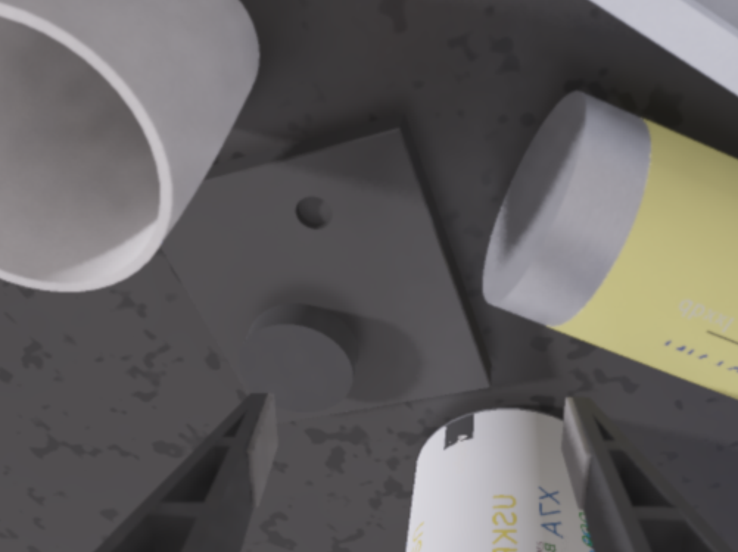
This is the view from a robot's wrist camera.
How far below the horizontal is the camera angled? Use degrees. 55 degrees
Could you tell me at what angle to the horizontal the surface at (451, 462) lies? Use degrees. 90 degrees
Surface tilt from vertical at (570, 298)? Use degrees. 76 degrees
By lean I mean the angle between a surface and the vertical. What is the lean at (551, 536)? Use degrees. 0 degrees
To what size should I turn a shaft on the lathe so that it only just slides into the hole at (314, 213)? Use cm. 1.0 cm
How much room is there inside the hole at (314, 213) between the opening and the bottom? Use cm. 0.3 cm
